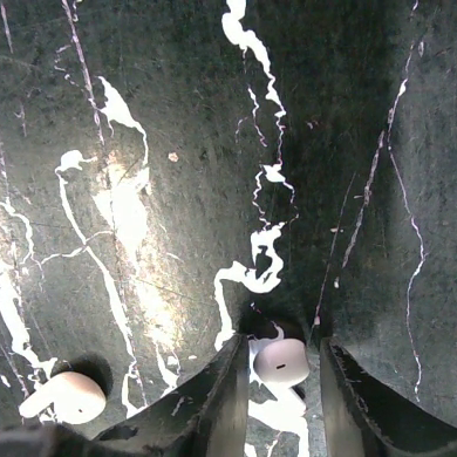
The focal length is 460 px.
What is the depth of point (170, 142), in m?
0.12
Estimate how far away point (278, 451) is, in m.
0.17
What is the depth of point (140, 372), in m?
0.16
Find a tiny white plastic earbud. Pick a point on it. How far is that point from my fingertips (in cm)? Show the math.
Where the fingertips would meet: pixel (281, 346), depth ≈ 14.9 cm
Tiny white plastic earbud: pixel (75, 395), depth ≈ 15.1 cm
Forward = object depth − fingertip depth = 15.1 − 14.9 = 0.2 cm
Right of the fingertips ≈ -6.8 cm
Down from the fingertips ≈ 1.7 cm
Total distance = √(forward² + right² + down²) = √(0.2² + (-6.8)² + 1.7²) = 7.0 cm
